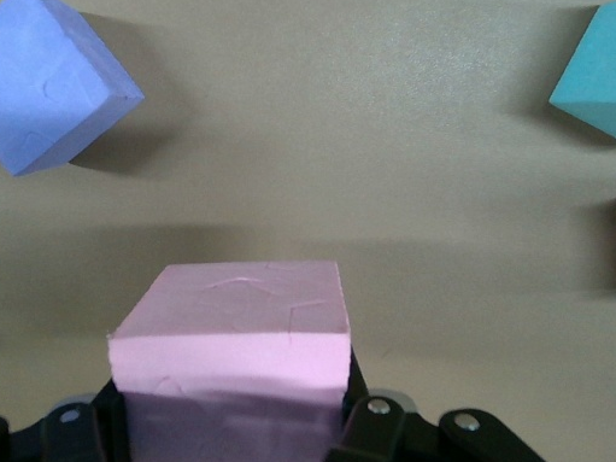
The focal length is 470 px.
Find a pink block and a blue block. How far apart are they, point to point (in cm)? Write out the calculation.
Pink block: at (229, 356), depth ≈ 11.6 cm
Blue block: at (606, 85), depth ≈ 21.8 cm
Gap in the image plane ≈ 19.1 cm
Depth gap = 21.8 − 11.6 = 10.2 cm
Straight-line distance = √(gap in the image plane² + depth gap²) = √(19.1² + 10.2²) = 21.7 cm
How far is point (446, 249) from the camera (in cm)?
27.6
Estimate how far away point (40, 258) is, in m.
0.27
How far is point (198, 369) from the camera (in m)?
0.12
